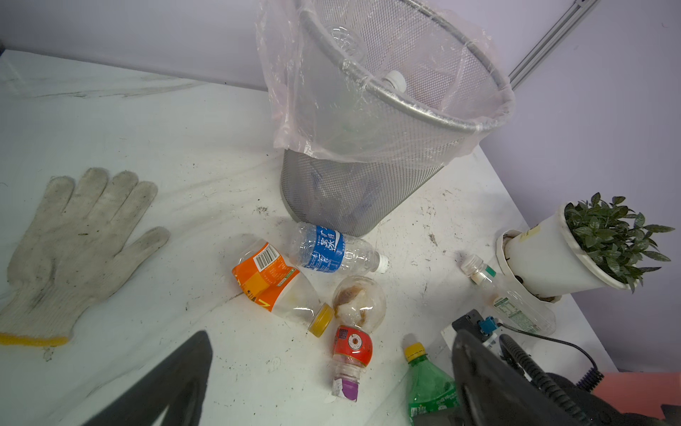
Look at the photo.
Suppose a robot must pull the white glove at (69, 267), not push it, so it ends up further off-centre in the image. Which side of the white glove at (69, 267) should the gripper hold, right or left?
Answer:
Left
Shifting my gaze from the white glove at (69, 267) to the black barcode at (268, 255) in this shot, do my eyes move left or right?
Answer:
Right
